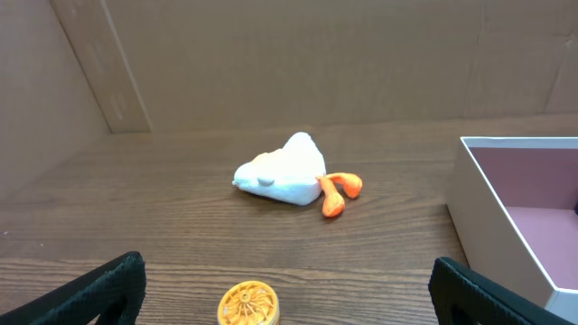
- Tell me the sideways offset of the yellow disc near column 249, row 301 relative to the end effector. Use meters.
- Something like 0.034 m to the left.
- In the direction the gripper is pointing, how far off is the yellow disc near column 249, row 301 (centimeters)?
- Estimated 9.9 cm.
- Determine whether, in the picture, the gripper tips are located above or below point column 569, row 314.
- The gripper tips appear above point column 569, row 314 in the picture.
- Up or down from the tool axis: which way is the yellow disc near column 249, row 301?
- Move down.
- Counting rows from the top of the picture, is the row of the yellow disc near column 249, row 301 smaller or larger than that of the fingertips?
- The row number is larger for the yellow disc near column 249, row 301.
